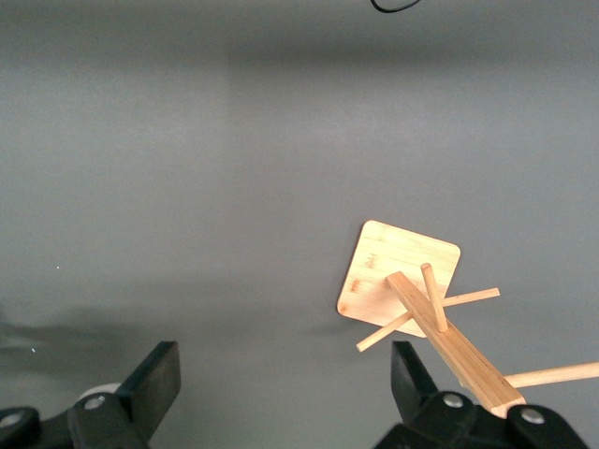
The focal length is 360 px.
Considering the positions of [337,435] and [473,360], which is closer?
[473,360]

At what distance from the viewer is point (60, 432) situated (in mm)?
101

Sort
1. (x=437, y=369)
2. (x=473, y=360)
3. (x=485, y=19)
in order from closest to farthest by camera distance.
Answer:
(x=473, y=360)
(x=485, y=19)
(x=437, y=369)

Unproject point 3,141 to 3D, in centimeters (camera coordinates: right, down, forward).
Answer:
(-46.1, -13.0, 55.3)

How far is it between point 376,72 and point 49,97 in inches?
19.57

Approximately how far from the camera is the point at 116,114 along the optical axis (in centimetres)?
54.8

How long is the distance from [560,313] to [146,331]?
685 millimetres

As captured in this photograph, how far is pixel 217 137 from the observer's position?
553 mm

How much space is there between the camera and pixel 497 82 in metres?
0.541

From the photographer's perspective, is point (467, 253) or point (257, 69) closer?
point (257, 69)

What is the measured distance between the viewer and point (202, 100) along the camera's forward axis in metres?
0.545

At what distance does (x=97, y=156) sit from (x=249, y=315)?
0.345 m

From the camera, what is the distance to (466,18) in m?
0.528

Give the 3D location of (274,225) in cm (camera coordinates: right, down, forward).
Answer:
(-4.3, 0.0, 57.2)

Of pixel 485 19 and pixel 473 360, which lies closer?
pixel 473 360

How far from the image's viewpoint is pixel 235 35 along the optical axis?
0.532 m

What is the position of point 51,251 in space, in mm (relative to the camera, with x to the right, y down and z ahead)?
(-404, 41, 577)

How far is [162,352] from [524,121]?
0.606m

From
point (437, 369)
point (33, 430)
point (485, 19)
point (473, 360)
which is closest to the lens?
point (33, 430)

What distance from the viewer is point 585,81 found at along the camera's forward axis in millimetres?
541

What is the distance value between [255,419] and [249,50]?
601 mm

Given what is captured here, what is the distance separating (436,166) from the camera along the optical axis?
55.9 cm

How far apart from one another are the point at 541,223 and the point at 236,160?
492 millimetres
